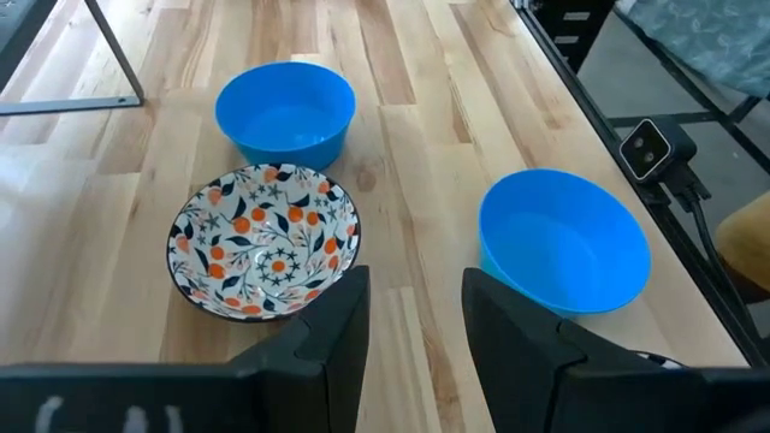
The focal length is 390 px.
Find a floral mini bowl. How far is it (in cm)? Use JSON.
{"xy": [262, 244], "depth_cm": 29.5}
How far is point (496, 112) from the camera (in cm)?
42.1
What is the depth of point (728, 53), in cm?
200.4
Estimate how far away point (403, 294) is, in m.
0.29
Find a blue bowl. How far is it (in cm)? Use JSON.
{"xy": [566, 250], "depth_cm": 31.9}
